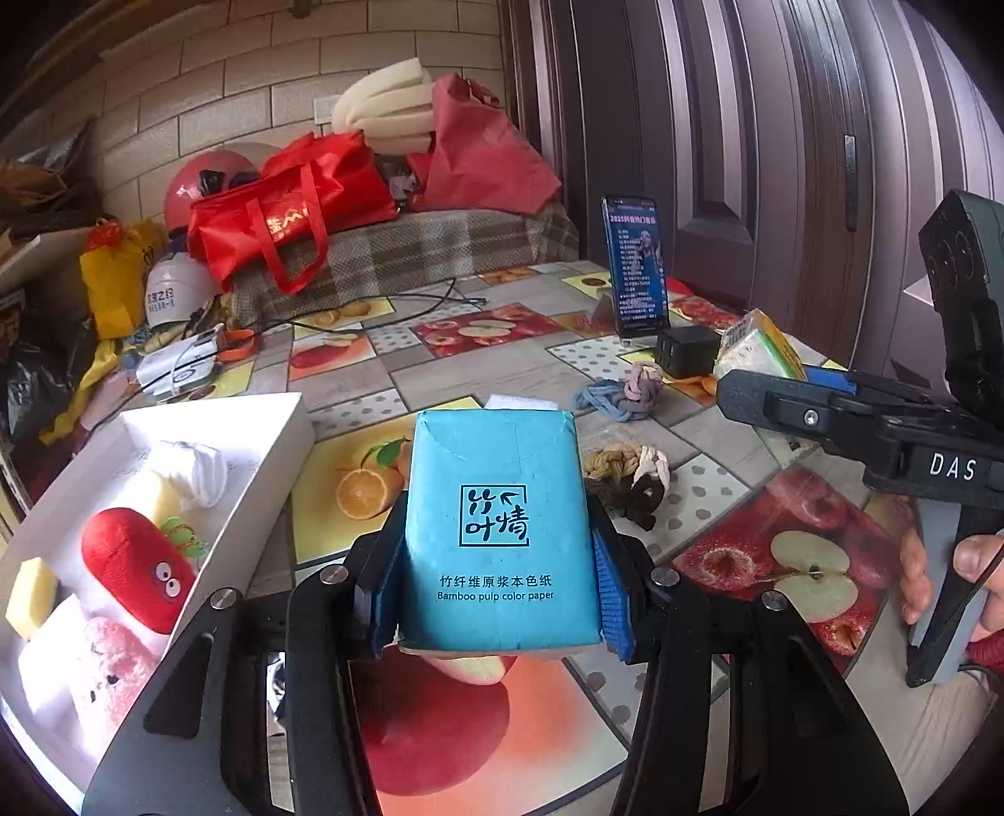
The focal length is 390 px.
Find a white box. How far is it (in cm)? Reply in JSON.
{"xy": [263, 434], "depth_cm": 27.0}
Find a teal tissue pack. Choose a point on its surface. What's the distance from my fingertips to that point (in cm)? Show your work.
Where the fingertips would meet: at (496, 511), depth ≈ 13.1 cm
Teal tissue pack: at (500, 570), depth ≈ 8.9 cm
Ahead = object depth − fingertip depth = 8.9 − 13.1 = -4.2 cm
Right of the fingertips ≈ 0.1 cm
Down from the fingertips ≈ 0.4 cm
Straight-line distance = √(ahead² + right² + down²) = √((-4.2)² + 0.1² + 0.4²) = 4.2 cm
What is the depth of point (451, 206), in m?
0.705
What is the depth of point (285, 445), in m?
0.222
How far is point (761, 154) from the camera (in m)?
0.477
